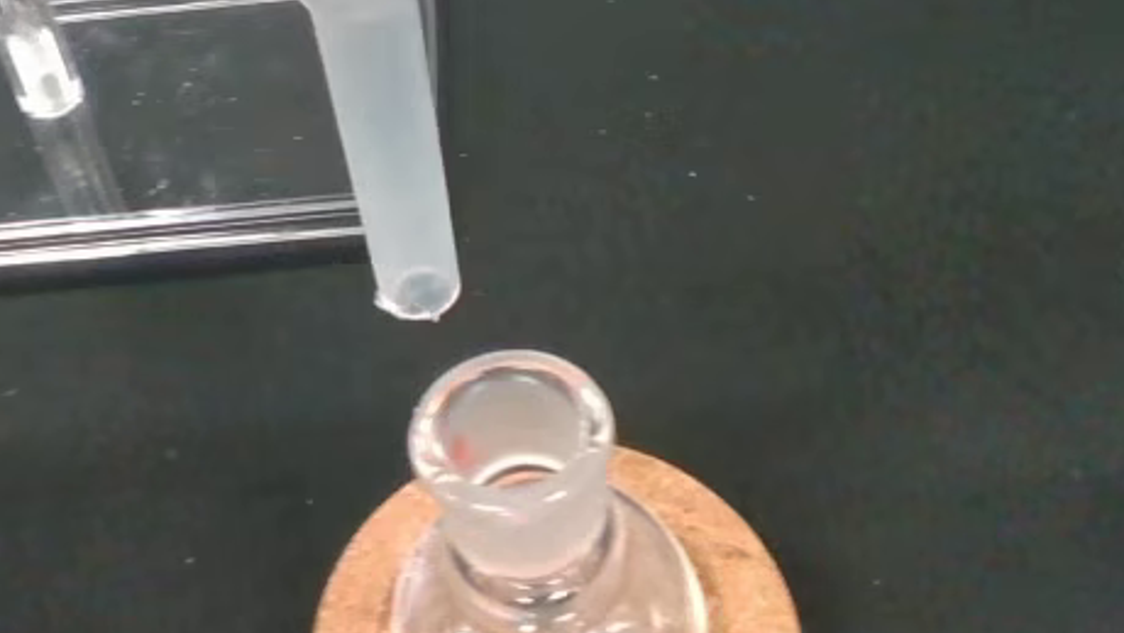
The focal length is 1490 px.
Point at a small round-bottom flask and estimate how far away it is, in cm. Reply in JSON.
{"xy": [548, 607], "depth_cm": 21.2}
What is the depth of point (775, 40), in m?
0.374
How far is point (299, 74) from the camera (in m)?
0.382
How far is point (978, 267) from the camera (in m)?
0.317
